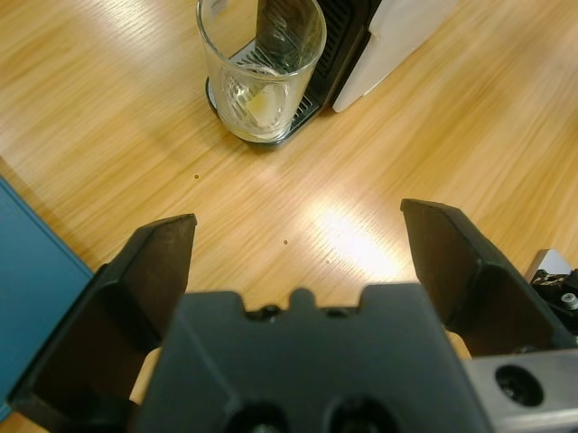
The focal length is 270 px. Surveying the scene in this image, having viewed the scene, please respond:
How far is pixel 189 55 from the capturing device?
247 millimetres

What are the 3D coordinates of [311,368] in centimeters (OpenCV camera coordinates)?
(0.3, 2.2, 4.4)

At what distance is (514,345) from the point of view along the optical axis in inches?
2.64

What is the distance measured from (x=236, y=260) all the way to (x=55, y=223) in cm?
14.1

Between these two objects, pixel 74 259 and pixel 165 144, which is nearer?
pixel 74 259

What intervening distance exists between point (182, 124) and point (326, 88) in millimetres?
129

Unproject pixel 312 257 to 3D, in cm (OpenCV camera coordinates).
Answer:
(1.7, 2.2, 24.7)

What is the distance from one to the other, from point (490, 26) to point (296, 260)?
1.317 ft

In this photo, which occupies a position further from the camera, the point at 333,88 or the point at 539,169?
the point at 539,169

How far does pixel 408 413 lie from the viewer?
0.126ft

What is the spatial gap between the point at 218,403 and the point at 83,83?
29.2 cm

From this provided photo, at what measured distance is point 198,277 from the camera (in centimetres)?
22.4

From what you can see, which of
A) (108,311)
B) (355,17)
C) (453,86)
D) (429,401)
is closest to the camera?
(429,401)

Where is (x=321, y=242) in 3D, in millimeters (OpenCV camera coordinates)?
(25, 8, 251)

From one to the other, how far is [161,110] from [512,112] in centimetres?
39.9

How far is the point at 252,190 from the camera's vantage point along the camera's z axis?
0.798 feet

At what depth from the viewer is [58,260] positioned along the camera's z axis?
20.2cm

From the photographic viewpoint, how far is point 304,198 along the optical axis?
0.830ft

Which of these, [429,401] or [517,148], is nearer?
[429,401]

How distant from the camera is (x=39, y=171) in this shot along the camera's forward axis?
0.208 meters

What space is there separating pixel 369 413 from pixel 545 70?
1.699 ft

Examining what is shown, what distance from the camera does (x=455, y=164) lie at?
0.970ft

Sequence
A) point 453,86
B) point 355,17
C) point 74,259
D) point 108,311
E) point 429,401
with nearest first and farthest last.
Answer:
point 429,401 < point 108,311 < point 355,17 < point 74,259 < point 453,86
